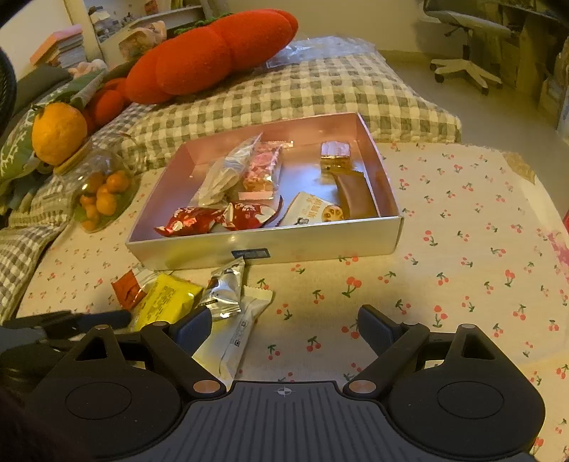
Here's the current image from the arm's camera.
Locate a white wrapper and estimate the distance from the camera (cm). Answer "skip" if you can't see it.
(235, 331), 19 centimeters
Estimate the true distance between the spot at pixel (381, 362) and the spot at pixel (423, 39). Report lengths in cm. Roughly is fine. Reply in plain English.
Around 233 centimeters, point to point.
